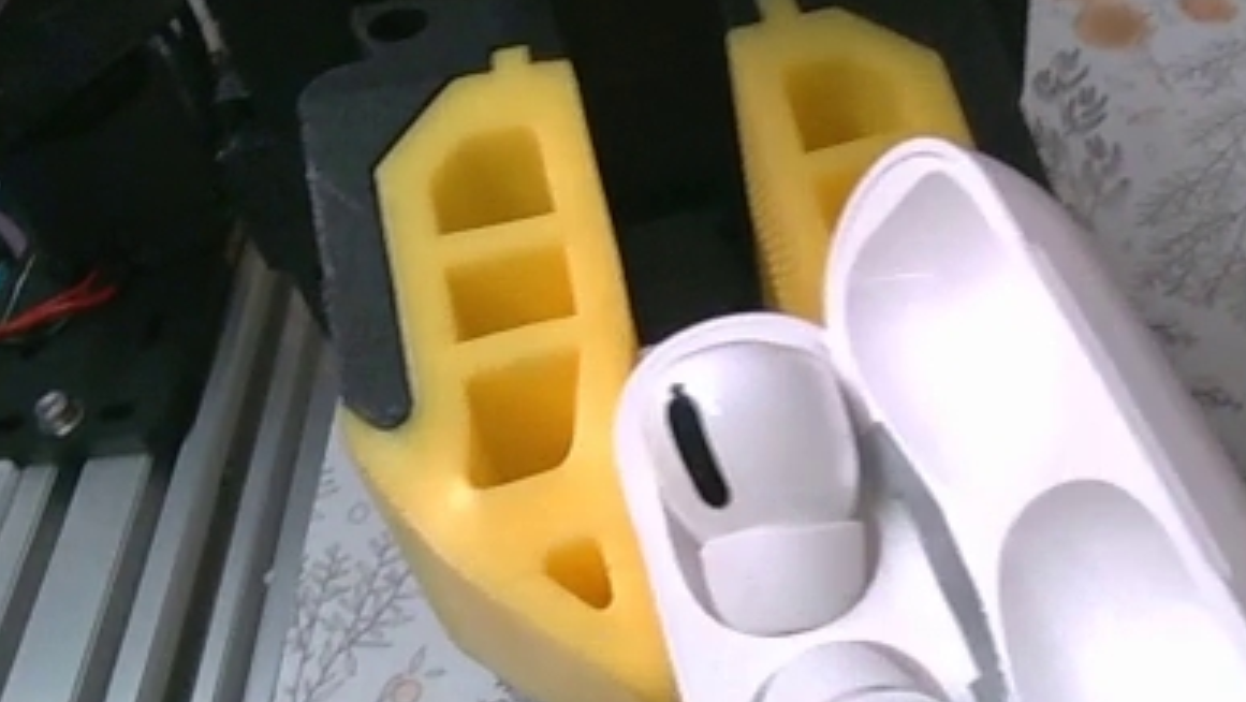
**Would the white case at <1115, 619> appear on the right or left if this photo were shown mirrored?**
Left.

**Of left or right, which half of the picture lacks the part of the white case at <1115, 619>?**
Left.

